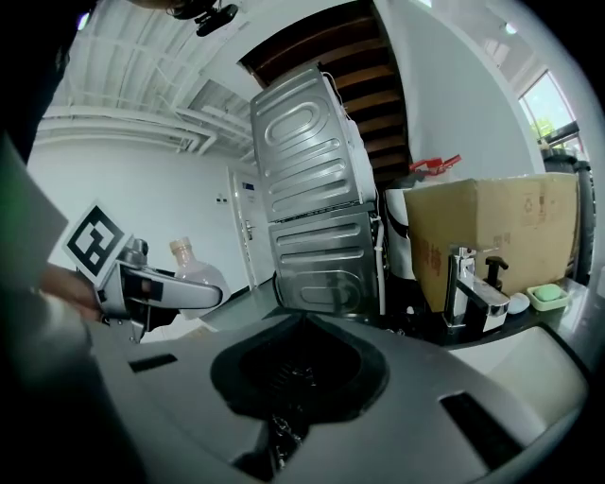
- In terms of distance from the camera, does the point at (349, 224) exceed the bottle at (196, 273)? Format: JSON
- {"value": true}
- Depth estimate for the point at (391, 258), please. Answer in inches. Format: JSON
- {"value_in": 44.3}
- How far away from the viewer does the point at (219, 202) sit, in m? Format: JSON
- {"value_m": 1.934}
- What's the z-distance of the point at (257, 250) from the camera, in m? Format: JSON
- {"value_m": 2.450}
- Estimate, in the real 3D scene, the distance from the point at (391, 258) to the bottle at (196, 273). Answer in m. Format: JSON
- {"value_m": 1.327}
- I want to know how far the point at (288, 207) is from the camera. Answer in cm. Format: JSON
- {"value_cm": 65.7}
